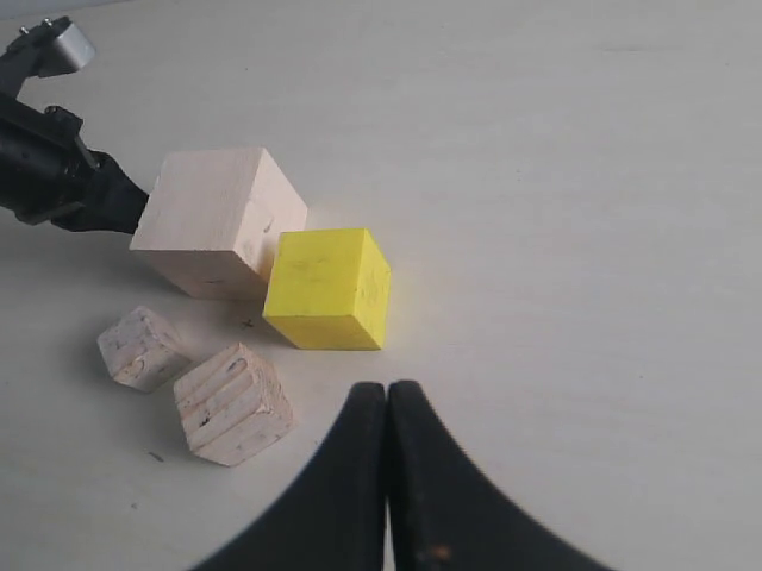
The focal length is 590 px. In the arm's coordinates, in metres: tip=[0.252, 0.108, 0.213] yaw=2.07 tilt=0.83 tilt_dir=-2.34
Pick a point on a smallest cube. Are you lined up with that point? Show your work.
Smallest cube: pixel (141, 350)
Going straight down, the gripper lands at: (505, 495)
Offset right in the picture ≈ -0.229 m
Offset up in the picture ≈ 0.090 m
Picture right, in the arm's axes = (cos(yaw), sin(yaw)) = (cos(2.07), sin(2.07)) = (-0.479, 0.878)
Picture up, in the arm's axes = (-sin(yaw), cos(yaw)) = (-0.878, -0.479)
Move = offset right × picture right + offset up × picture up = -0.229 × (-0.479, 0.878) + 0.090 × (-0.878, -0.479) = (0.031, -0.244) m
Target = tip + move = (0.252, 0.108) + (0.031, -0.244) = (0.283, -0.136) m
Distance to move = √(0.031² + (-0.244)²) = 0.246 m
Lined up (within 0.02 m)? 0.246 ≥ 0.02, so no
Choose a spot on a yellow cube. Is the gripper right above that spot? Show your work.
Yellow cube: pixel (326, 302)
Going straight down, the gripper lands at: (505, 495)
Offset right in the picture ≈ -0.089 m
Offset up in the picture ≈ 0.102 m
Picture right, in the arm's axes = (cos(yaw), sin(yaw)) = (cos(2.07), sin(2.07)) = (-0.479, 0.878)
Picture up, in the arm's axes = (-sin(yaw), cos(yaw)) = (-0.878, -0.479)
Move = offset right × picture right + offset up × picture up = -0.089 × (-0.479, 0.878) + 0.102 × (-0.878, -0.479) = (-0.047, -0.127) m
Target = tip + move = (0.252, 0.108) + (-0.047, -0.127) = (0.205, -0.019) m
Distance to move = √((-0.047)² + (-0.127)²) = 0.135 m
Lined up (within 0.02 m)? 0.135 ≥ 0.02, so no
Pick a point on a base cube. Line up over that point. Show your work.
Base cube: pixel (220, 207)
Going straight down, the gripper lands at: (505, 495)
Offset right in the picture ≈ -0.160 m
Offset up in the picture ≈ 0.169 m
Picture right, in the arm's axes = (cos(yaw), sin(yaw)) = (cos(2.07), sin(2.07)) = (-0.479, 0.878)
Picture up, in the arm's axes = (-sin(yaw), cos(yaw)) = (-0.878, -0.479)
Move = offset right × picture right + offset up × picture up = -0.160 × (-0.479, 0.878) + 0.169 × (-0.878, -0.479) = (-0.072, -0.221) m
Target = tip + move = (0.252, 0.108) + (-0.072, -0.221) = (0.180, -0.113) m
Distance to move = √((-0.072)² + (-0.221)²) = 0.232 m
Lined up before moving (within 0.02 m)? 0.232 ≥ 0.02, so no
